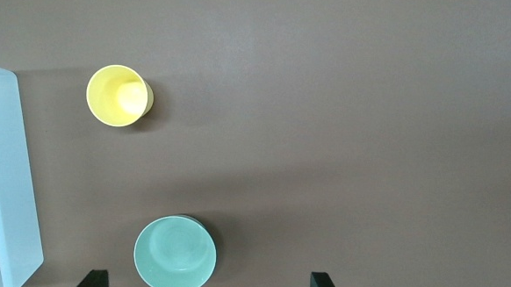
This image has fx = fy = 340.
**The yellow cup should sit in the middle of the final image. Adding canvas is not allowed, only trimming: which side, right or left?**
right

**If the gripper moved sideways into the yellow cup, which side of the gripper, left or right, would trail behind the contact, as the camera sees it?**
right

**If the mint-green bowl near (174,247) were pushed to the left in the image, would it end up nearer the photo's centre?**
no

**Which way does the mint-green bowl near (174,247) travel if it's shoved inward, toward the photo's middle, right or left?**
right

